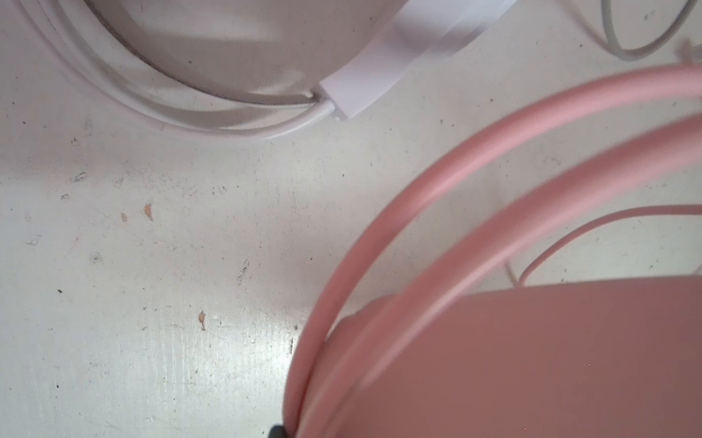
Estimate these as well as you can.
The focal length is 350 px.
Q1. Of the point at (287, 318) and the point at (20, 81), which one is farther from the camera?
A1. Farther: the point at (287, 318)

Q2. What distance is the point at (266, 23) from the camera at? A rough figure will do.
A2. 185 mm, roughly.

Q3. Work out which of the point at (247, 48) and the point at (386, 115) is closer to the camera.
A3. The point at (247, 48) sits closer.

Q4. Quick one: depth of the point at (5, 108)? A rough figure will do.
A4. I'd say 143 mm.

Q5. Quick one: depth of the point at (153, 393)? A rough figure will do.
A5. The depth is 182 mm.

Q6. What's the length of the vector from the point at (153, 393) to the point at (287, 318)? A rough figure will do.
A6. Just about 87 mm.

